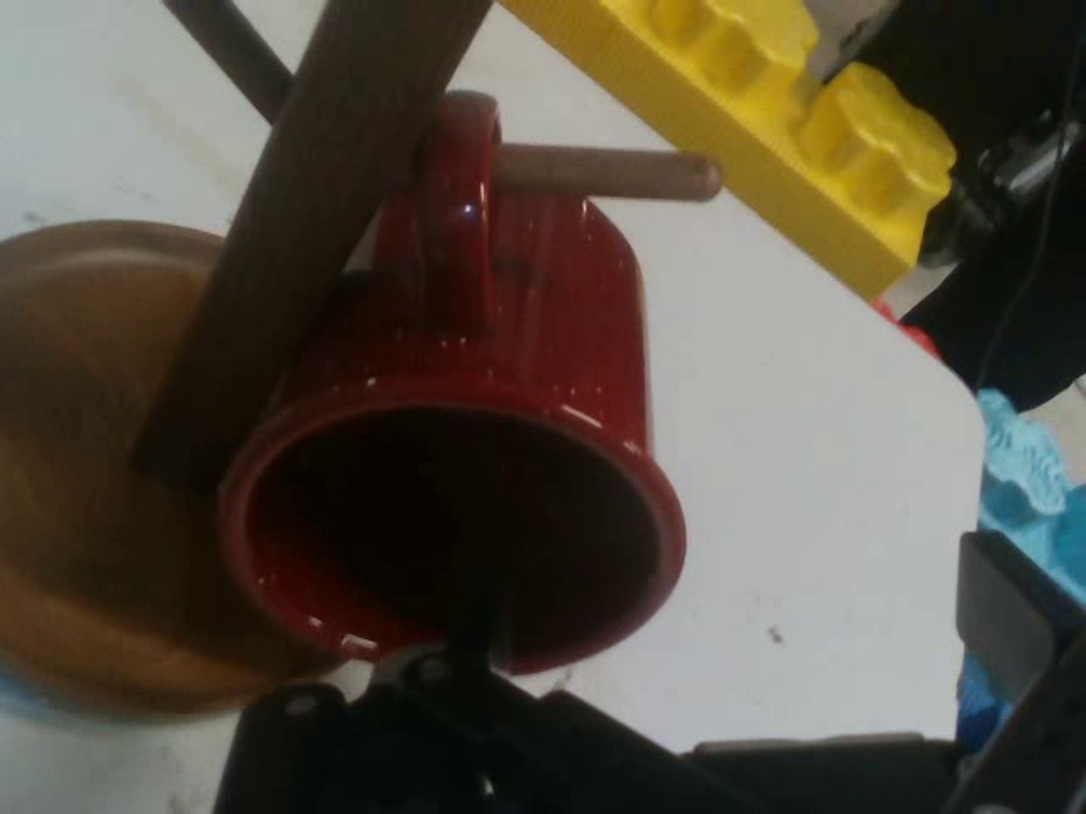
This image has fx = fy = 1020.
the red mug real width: 0.09 meters
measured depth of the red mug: 0.28 meters
